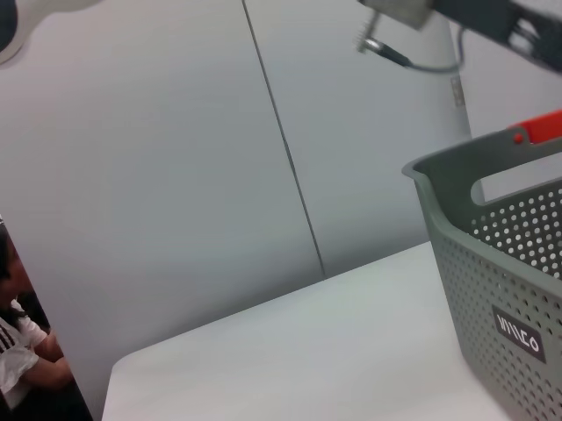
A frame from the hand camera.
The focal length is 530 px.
deeper of the spot at (507,378) and the spot at (131,367) ... The spot at (131,367)
deeper of the spot at (332,18) and the spot at (524,322) ... The spot at (332,18)
real distance the spot at (131,367) to the spot at (46,110) ... 35.5 cm
spatial distance the spot at (353,174) to the spot at (524,322) ... 48.8 cm
the spot at (46,110) depth from viewpoint ... 69.9 cm
camera-to-spot at (131,239) distance ... 74.9 cm
